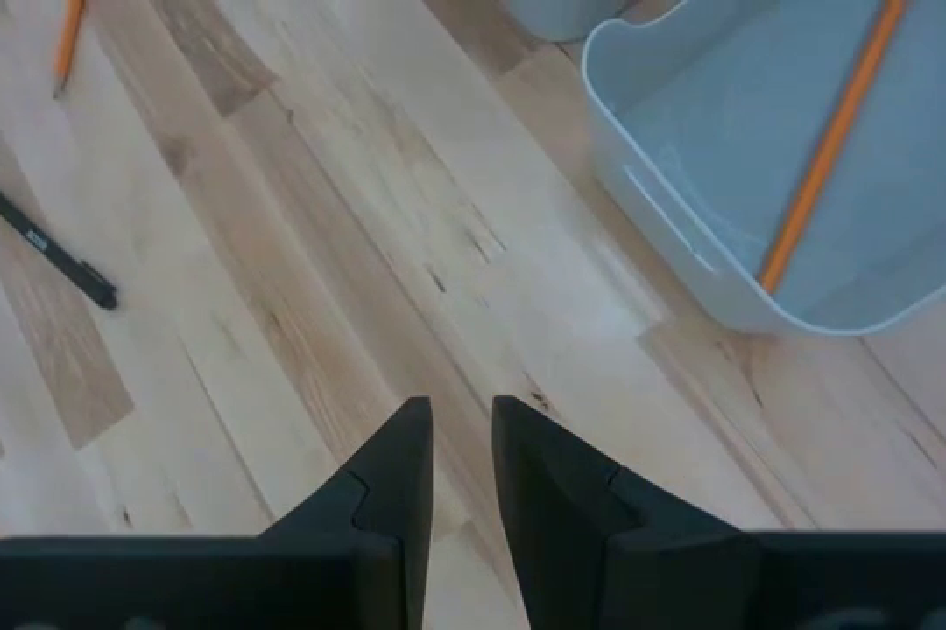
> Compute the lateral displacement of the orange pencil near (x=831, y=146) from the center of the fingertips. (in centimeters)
17.9 cm right to line up with the orange pencil near (x=831, y=146).
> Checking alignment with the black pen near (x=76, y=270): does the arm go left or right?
Left for the black pen near (x=76, y=270).
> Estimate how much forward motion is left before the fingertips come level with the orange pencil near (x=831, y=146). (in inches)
I'd say 6.6 in.
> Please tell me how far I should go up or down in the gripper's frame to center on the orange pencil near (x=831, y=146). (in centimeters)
The up/down offset of the orange pencil near (x=831, y=146) from the tool axis, in the gripper frame, is 4.0 cm up.
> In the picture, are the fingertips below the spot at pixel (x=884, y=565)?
No.
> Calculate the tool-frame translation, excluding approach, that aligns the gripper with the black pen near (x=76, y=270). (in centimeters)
The sideways and vertical offset from the gripper's axis to the black pen near (x=76, y=270) is 20.8 cm left and 3.6 cm down.
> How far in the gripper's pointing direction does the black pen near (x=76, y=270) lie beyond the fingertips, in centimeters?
That'd be 23.1 cm.
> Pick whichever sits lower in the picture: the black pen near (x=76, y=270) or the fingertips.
In the picture, the fingertips appear lower than the black pen near (x=76, y=270).
